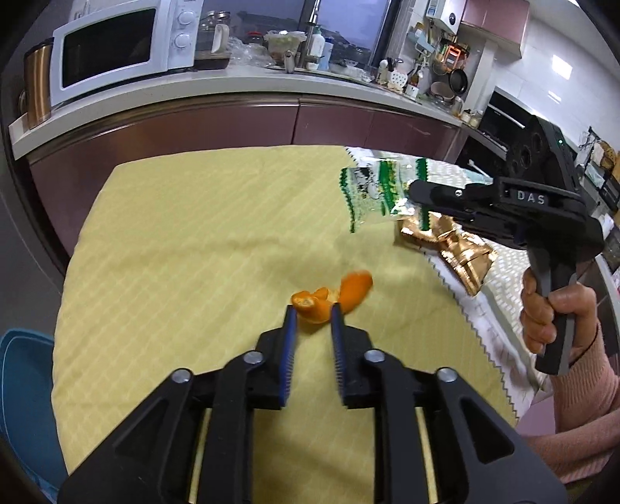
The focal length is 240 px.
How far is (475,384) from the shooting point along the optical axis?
0.480ft

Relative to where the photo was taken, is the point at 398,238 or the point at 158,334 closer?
the point at 158,334

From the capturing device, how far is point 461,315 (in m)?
0.20

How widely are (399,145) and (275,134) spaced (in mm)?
685

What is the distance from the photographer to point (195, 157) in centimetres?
27.6

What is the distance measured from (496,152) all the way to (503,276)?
1.57 m

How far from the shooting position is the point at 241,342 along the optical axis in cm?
14.1

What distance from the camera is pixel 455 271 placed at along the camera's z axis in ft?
0.78

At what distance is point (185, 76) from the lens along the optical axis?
1.296ft

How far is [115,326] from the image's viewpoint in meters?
0.12

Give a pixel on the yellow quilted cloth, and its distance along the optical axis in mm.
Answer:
(185, 240), 185 mm

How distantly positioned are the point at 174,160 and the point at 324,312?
27.3 centimetres

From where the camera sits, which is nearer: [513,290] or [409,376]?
[409,376]

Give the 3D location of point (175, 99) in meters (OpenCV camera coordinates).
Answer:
(-0.292, -0.321, 0.371)

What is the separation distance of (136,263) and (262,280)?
0.11 m

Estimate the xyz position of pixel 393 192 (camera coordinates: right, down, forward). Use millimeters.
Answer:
(63, -45, 177)

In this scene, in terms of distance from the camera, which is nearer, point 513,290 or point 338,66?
point 513,290

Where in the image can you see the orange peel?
[329,296]

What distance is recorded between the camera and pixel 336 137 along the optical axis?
0.74 metres
